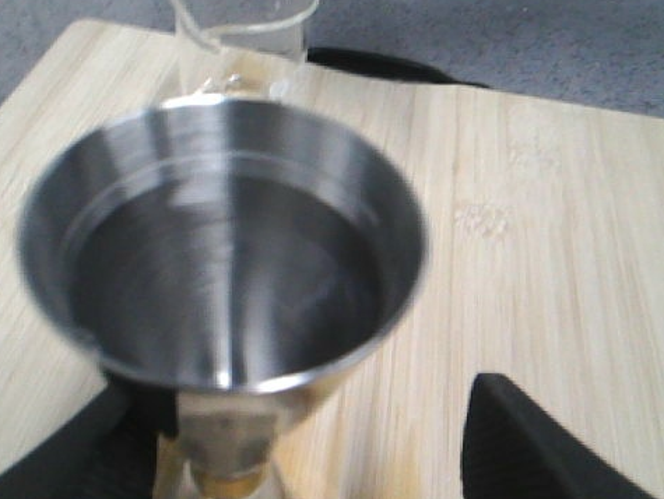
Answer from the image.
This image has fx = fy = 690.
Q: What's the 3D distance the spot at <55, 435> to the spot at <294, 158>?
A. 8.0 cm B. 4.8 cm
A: B. 4.8 cm
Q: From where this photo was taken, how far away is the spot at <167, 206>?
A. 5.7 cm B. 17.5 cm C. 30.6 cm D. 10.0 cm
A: D. 10.0 cm
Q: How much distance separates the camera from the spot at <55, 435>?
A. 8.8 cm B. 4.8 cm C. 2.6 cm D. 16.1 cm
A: A. 8.8 cm
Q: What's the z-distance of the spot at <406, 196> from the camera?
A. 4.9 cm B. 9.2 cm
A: B. 9.2 cm
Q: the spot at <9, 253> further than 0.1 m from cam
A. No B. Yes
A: B. Yes
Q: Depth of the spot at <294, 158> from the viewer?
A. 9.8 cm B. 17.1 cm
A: A. 9.8 cm
